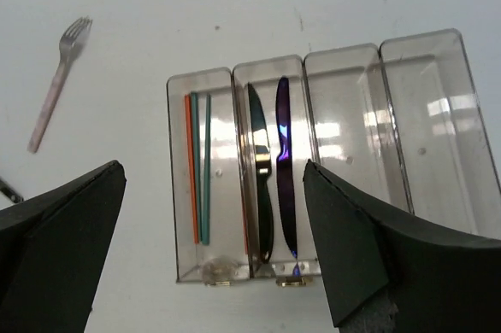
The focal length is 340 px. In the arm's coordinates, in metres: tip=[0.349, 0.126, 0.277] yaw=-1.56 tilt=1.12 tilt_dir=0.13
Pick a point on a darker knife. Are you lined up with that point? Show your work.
Darker knife: pixel (262, 180)
Where the gripper would land if lowered vertically: (275, 193)
Offset right in the picture ≈ -0.015 m
Offset up in the picture ≈ 0.016 m
Picture right, in the arm's axes = (cos(yaw), sin(yaw)) = (cos(-1.56), sin(-1.56)) = (0.011, -1.000)
Picture up, in the arm's axes = (-sin(yaw), cos(yaw)) = (1.000, 0.011)
Move = offset right × picture right + offset up × picture up = -0.015 × (0.011, -1.000) + 0.016 × (1.000, 0.011) = (0.016, 0.015) m
New position = tip + move = (0.349, 0.126) + (0.016, 0.015) = (0.365, 0.141) m
Distance to move = √(0.016² + 0.015²) = 0.022 m
Lined up (within 0.02 m)? 0.022 ≥ 0.02, so no
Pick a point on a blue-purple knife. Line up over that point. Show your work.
Blue-purple knife: pixel (285, 154)
Where the gripper would land if lowered vertically: (275, 193)
Offset right in the picture ≈ 0.015 m
Offset up in the picture ≈ 0.047 m
Picture right, in the arm's axes = (cos(yaw), sin(yaw)) = (cos(-1.56), sin(-1.56)) = (0.011, -1.000)
Picture up, in the arm's axes = (-sin(yaw), cos(yaw)) = (1.000, 0.011)
Move = offset right × picture right + offset up × picture up = 0.015 × (0.011, -1.000) + 0.047 × (1.000, 0.011) = (0.047, -0.014) m
New position = tip + move = (0.349, 0.126) + (0.047, -0.014) = (0.396, 0.112) m
Distance to move = √(0.047² + (-0.014)²) = 0.049 m
Lined up to begin with (within 0.02 m)? 0.049 ≥ 0.02, so no
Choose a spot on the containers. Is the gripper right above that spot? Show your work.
Containers: pixel (433, 43)
Where the gripper would land if lowered vertically: (275, 193)
Offset right in the picture ≈ 0.181 m
Offset up in the picture ≈ 0.159 m
Picture right, in the arm's axes = (cos(yaw), sin(yaw)) = (cos(-1.56), sin(-1.56)) = (0.011, -1.000)
Picture up, in the arm's axes = (-sin(yaw), cos(yaw)) = (1.000, 0.011)
Move = offset right × picture right + offset up × picture up = 0.181 × (0.011, -1.000) + 0.159 × (1.000, 0.011) = (0.161, -0.179) m
New position = tip + move = (0.349, 0.126) + (0.161, -0.179) = (0.510, -0.053) m
Distance to move = √(0.161² + (-0.179)²) = 0.241 m
Lined up (within 0.02 m)? 0.241 ≥ 0.02, so no
